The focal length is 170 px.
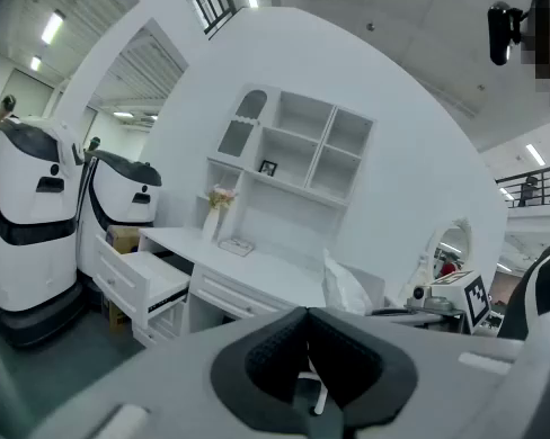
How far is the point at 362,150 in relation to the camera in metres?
1.063

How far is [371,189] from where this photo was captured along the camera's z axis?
1.181m

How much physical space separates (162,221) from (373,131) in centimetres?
193.9

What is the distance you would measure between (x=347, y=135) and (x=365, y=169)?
319 millimetres

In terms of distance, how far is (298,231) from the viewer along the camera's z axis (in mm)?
1290

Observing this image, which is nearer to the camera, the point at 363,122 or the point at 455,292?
the point at 455,292

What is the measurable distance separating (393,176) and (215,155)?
1.366 m

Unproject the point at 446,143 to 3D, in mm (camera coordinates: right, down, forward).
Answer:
(1594, -771, 1046)

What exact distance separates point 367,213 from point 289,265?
28.63 inches

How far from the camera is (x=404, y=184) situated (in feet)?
3.695

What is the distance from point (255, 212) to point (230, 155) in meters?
0.462

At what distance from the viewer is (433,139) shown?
3.524 ft

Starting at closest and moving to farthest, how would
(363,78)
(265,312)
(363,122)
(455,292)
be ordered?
(455,292) < (265,312) < (363,122) < (363,78)

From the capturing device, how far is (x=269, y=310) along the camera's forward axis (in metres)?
0.682

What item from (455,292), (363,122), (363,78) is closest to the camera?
(455,292)

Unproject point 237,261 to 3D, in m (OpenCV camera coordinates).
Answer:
(-0.213, 0.232, 0.936)

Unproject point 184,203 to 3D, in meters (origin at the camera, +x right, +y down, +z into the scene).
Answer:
(-0.831, -0.151, 1.513)

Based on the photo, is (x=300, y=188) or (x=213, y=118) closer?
(x=300, y=188)

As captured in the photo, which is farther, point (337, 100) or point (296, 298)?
point (337, 100)

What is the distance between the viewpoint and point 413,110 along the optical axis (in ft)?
3.663

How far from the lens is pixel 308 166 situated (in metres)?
1.278

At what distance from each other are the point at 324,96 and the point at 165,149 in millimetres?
1613

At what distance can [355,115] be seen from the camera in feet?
3.284
